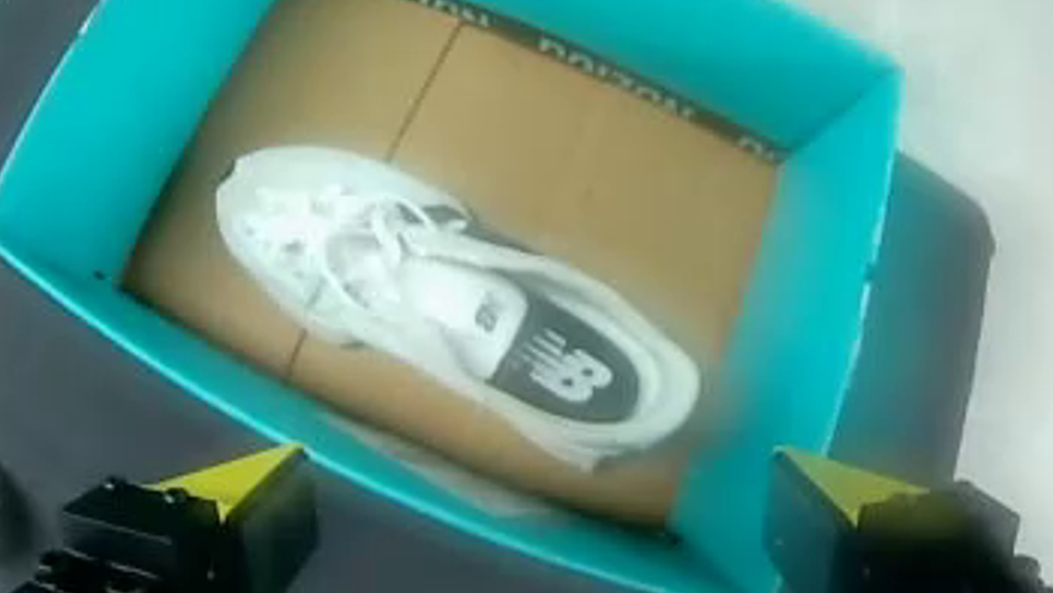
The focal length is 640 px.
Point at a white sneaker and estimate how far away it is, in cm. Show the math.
Position in the image: (377, 263)
Edge pixels: (421, 367), (489, 233)
Apparent size = √((489 − 421)² + (367 − 233)²) = 150 px
Real size ≈ 7.4 cm
Distance = focal length × real size ÷ apparent size = 640 × 7.4 ÷ 150 = 31.6 cm
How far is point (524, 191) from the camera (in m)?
0.415
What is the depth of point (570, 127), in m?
0.429
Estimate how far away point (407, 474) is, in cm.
26.4
